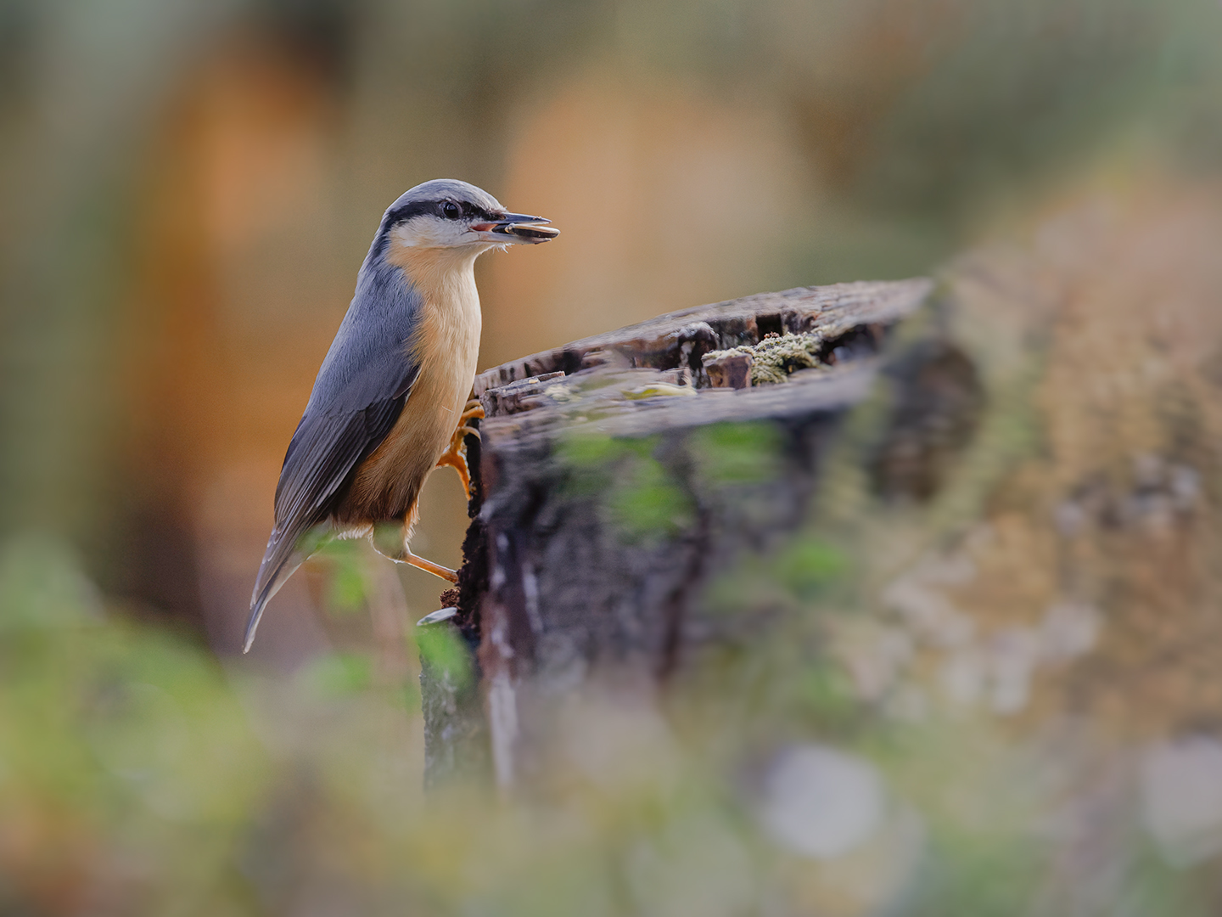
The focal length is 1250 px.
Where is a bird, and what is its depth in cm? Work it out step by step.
Location: (392, 384)
Edges: (246, 652), (473, 186)
Size in pixels = √((473 - 246)² + (652 - 186)²) = 518 px
Real size ≈ 13.2 cm
Depth = focal length · real size / size in pixels = 1250 · 13.2 / 518 = 31.9 cm
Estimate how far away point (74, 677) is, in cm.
18.2
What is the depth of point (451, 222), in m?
0.320
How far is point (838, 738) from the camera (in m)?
0.171
